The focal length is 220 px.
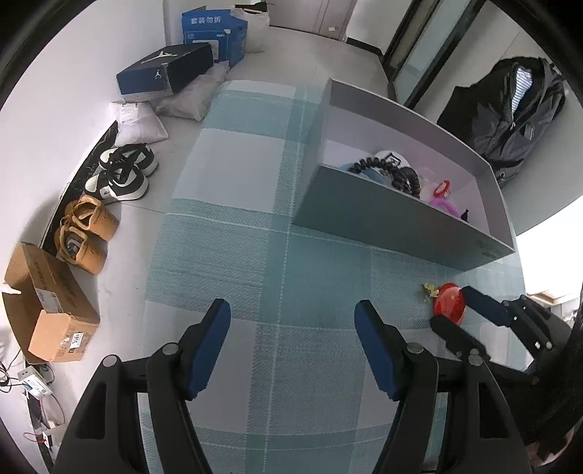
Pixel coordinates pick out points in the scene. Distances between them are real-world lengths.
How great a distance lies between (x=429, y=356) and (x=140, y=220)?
2.277 ft

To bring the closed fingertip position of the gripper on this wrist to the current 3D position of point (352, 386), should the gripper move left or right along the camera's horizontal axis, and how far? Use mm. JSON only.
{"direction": "right", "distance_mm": 40}

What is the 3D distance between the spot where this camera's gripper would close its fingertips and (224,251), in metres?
0.053

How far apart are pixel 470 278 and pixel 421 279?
75 millimetres

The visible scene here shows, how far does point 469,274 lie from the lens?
0.562 ft

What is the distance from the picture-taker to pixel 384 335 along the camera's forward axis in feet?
0.270

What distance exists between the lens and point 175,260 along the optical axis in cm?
12.7

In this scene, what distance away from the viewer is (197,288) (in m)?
0.124

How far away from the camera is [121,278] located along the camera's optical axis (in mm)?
480

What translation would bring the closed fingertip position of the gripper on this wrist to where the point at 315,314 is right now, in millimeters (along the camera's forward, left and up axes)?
(3, -15, -6)

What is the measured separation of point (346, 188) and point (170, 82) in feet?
2.600

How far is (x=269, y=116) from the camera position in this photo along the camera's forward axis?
184 mm

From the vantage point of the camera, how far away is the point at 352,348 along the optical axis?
0.429ft

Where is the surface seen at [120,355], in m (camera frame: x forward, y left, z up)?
(0.415, 0.450, -0.282)

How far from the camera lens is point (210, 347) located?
0.265 ft

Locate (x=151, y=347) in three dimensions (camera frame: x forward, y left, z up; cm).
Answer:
(10.6, 8.4, -5.9)

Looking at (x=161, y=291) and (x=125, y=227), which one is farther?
(x=125, y=227)

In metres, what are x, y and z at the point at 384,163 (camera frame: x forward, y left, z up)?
(0.156, -0.073, 0.066)

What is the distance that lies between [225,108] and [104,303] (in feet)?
1.964

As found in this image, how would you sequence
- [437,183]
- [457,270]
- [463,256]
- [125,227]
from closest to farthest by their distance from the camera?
1. [463,256]
2. [457,270]
3. [437,183]
4. [125,227]

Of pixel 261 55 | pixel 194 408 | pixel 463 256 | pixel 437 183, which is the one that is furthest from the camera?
pixel 261 55

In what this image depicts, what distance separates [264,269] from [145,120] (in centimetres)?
82.5

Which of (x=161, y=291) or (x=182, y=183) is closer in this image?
(x=161, y=291)

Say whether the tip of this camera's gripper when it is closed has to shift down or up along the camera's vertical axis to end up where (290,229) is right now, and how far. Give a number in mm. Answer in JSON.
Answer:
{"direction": "up", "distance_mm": 48}

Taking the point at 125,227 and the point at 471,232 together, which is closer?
the point at 471,232

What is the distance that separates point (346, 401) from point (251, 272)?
0.105m

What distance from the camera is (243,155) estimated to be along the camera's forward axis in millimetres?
162
